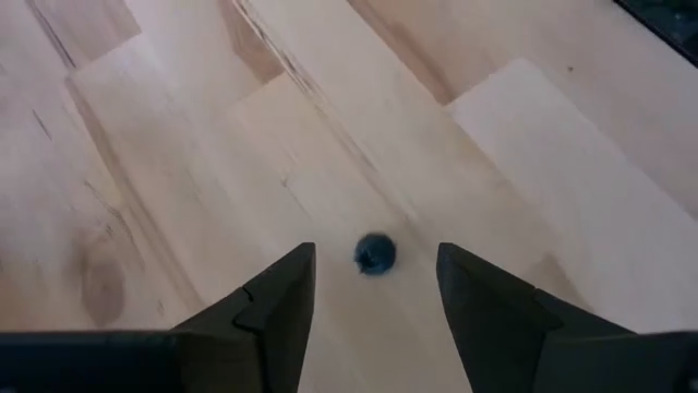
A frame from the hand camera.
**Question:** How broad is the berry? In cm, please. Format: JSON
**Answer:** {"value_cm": 1.5}

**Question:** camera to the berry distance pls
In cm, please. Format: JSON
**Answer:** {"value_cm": 12.8}

